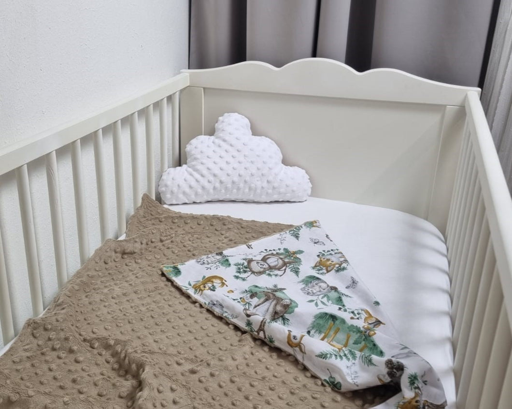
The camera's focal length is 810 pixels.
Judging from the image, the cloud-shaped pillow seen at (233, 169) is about 0.36 m long.
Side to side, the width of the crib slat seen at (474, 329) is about 0.03 m.
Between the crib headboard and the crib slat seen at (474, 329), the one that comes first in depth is the crib slat.
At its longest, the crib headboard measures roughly 0.72 m.
